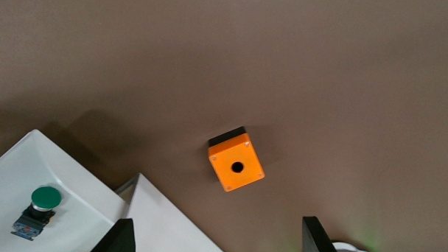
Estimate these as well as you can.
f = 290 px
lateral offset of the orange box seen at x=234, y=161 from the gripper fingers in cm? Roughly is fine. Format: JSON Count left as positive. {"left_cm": -1}
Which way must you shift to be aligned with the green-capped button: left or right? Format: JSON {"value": "left"}
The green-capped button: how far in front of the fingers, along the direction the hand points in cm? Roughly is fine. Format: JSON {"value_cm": 28}
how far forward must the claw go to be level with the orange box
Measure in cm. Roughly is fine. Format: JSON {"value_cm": 31}
